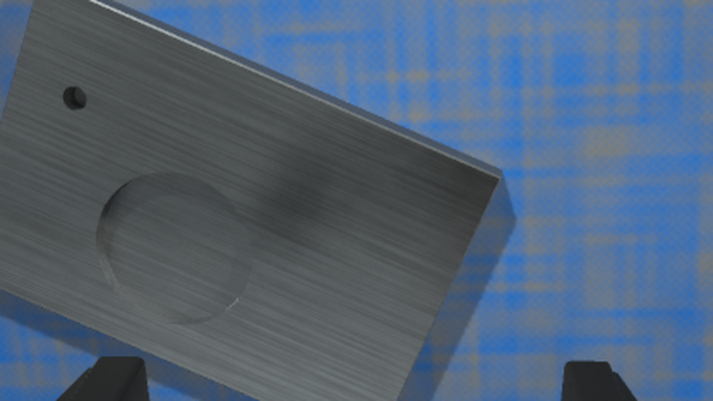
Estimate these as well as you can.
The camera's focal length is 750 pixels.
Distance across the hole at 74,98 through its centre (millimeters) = 6
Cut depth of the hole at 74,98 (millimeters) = 5
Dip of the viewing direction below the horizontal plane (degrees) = 71
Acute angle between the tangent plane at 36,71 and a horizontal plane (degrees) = 0
